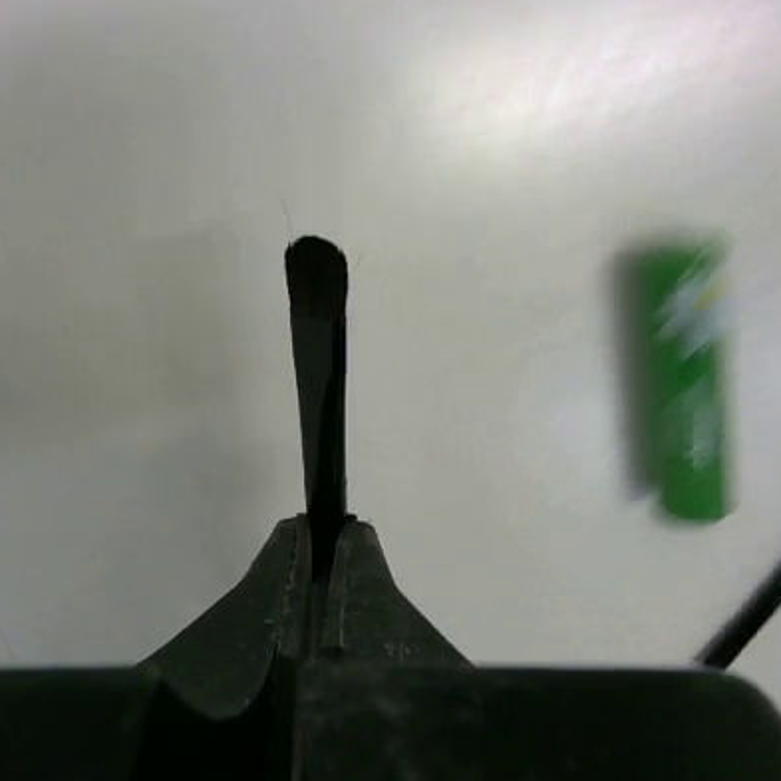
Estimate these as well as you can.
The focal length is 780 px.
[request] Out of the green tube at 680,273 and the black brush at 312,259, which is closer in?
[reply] The black brush sits closer.
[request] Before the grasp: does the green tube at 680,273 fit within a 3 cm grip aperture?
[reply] Yep
